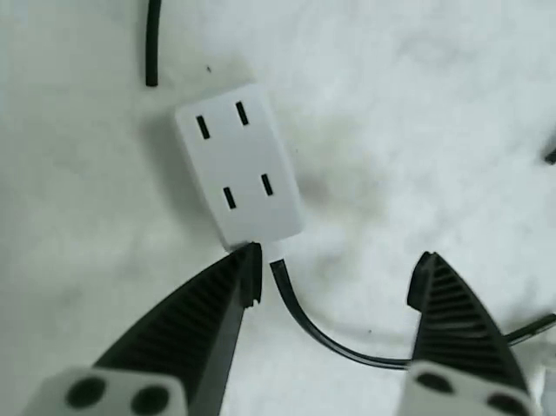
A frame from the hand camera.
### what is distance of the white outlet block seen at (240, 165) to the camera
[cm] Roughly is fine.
12 cm.

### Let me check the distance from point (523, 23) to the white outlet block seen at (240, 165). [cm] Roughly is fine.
11 cm.

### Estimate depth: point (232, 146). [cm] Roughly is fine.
11 cm.

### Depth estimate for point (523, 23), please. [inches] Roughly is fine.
5 in.

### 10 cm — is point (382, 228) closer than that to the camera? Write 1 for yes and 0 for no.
0

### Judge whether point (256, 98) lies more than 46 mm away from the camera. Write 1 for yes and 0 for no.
1

